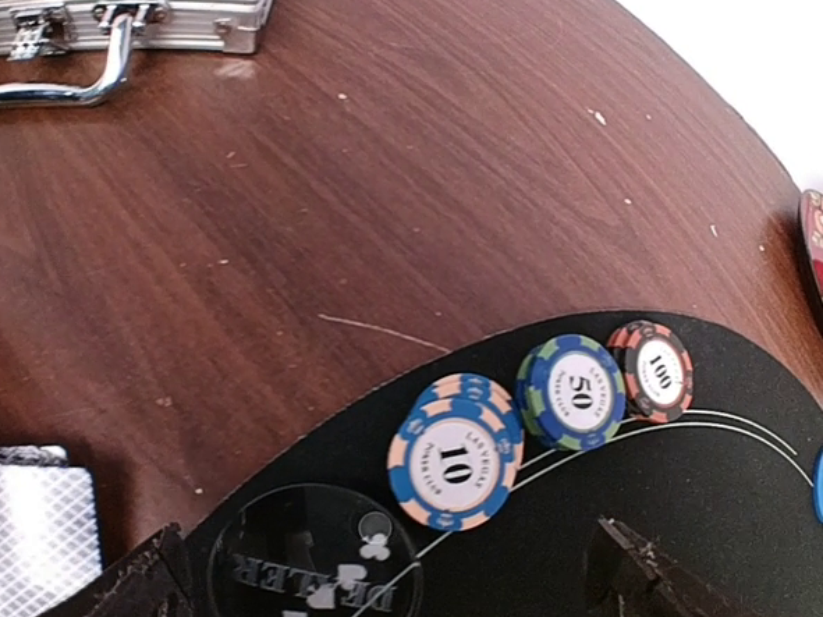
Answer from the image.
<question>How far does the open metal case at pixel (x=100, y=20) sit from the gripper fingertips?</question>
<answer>roughly 22.3 cm</answer>
